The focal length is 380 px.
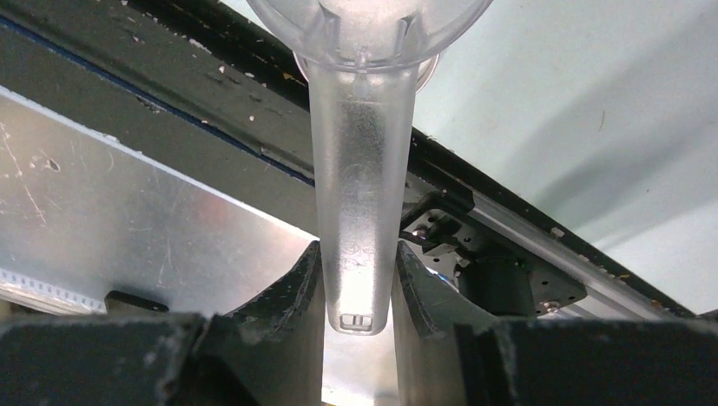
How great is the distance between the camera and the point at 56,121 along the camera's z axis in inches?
11.43

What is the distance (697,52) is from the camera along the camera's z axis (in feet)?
0.669

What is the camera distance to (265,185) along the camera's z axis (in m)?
0.312

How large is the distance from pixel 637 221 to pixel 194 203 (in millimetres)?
380

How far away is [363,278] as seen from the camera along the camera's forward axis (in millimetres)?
117

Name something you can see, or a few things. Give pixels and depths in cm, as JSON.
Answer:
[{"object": "frosted plastic scoop", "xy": [359, 169], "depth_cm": 9.0}]

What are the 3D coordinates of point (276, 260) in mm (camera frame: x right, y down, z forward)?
(-87, 61, 393)

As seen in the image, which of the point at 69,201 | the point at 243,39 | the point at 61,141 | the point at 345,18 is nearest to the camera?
the point at 345,18

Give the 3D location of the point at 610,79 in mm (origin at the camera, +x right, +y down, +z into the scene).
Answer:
(150, -74, 220)

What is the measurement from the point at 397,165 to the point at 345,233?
1.02 inches

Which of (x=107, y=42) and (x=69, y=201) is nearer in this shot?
(x=107, y=42)

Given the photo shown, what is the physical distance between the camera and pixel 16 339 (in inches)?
1.34

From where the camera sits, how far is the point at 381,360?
1.804 ft

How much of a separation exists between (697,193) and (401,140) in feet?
0.994

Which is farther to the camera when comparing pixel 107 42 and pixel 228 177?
pixel 228 177

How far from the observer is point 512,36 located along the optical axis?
210 mm

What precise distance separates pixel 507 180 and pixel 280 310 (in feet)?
0.797

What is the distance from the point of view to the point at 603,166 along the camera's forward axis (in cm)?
26.5
